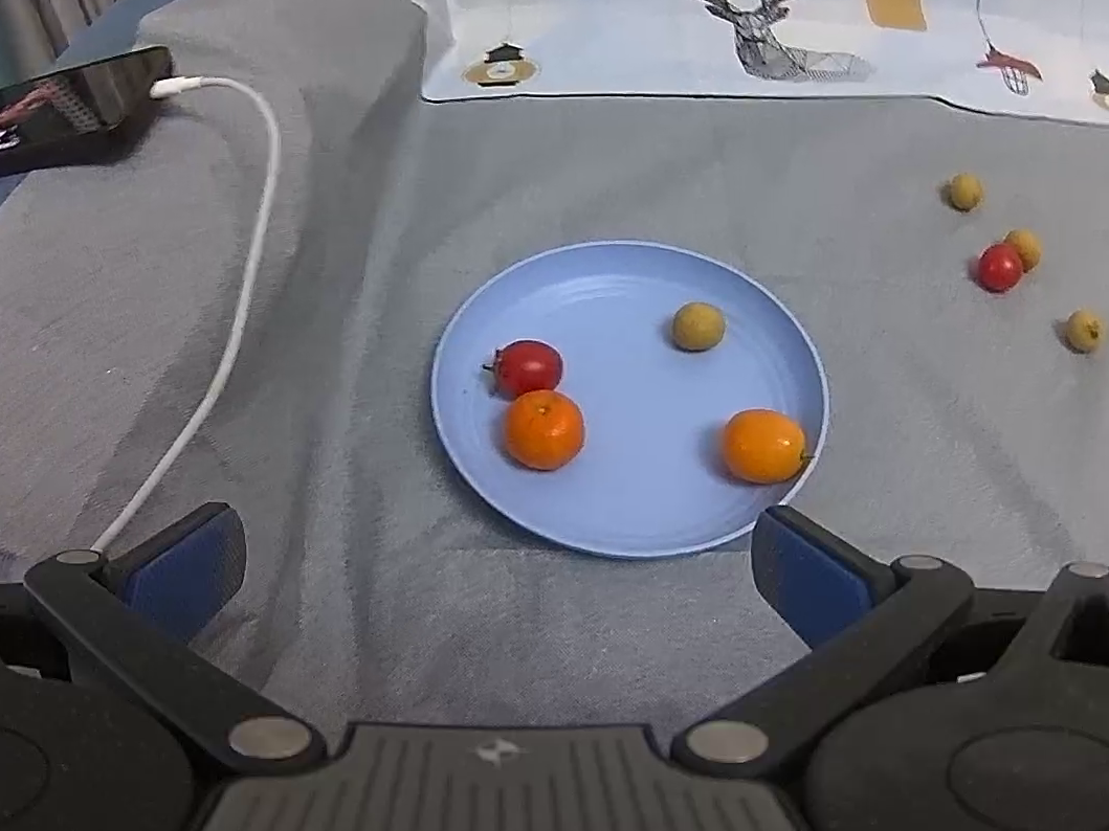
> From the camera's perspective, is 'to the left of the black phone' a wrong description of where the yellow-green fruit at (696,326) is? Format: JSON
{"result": "yes"}
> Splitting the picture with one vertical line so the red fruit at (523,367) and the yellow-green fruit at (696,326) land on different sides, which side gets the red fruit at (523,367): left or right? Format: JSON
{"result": "left"}
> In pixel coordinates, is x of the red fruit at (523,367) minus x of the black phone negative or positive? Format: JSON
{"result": "positive"}
